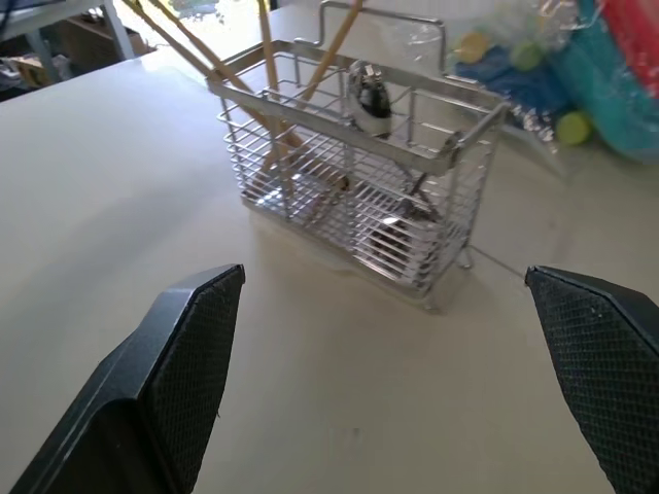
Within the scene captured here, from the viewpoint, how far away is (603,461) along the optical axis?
0.232 feet

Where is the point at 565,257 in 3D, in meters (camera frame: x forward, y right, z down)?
(0.327, 0.195, 0.009)

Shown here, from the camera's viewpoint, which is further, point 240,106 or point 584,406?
point 240,106

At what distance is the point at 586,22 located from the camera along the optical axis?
38.6cm

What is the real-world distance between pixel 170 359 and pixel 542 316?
83 millimetres

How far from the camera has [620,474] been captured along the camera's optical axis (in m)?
0.07

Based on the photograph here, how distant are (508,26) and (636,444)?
1.631ft

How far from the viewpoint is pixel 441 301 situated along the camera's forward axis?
30.6 centimetres

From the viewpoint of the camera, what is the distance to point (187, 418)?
0.07 m

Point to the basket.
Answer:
(360, 196)

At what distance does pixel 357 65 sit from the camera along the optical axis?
0.25m

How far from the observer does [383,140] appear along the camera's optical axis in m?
0.23

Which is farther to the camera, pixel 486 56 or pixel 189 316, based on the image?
pixel 486 56

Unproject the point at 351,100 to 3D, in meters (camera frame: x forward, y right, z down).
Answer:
(0.249, 0.016, -0.090)

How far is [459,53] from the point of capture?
1.566ft

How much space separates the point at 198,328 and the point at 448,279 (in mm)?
274

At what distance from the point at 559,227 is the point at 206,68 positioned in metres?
0.32

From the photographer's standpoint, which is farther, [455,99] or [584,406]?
[455,99]
